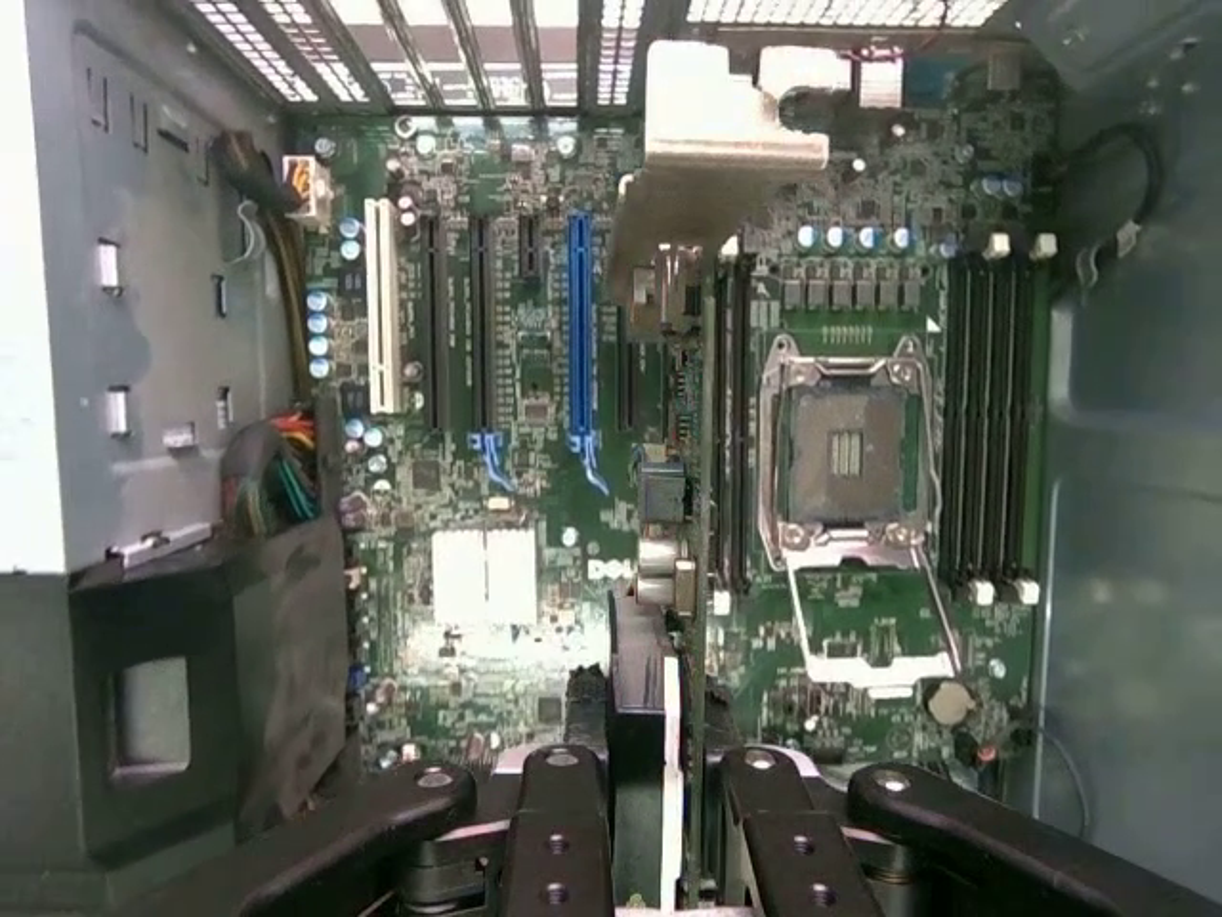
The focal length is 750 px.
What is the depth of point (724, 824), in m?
0.099
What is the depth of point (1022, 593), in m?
0.323
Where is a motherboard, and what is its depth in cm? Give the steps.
Location: (881, 335)
Edge pixels: (345, 417), (1042, 410)
Size in pixels = sqrt((1042 - 345)^2 + (417 - 410)^2) = 697 px
Actual size ≈ 30.4 cm
Depth = focal length * actual size / size in pixels = 750 * 30.4 / 697 = 32.7 cm
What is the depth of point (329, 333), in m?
0.315
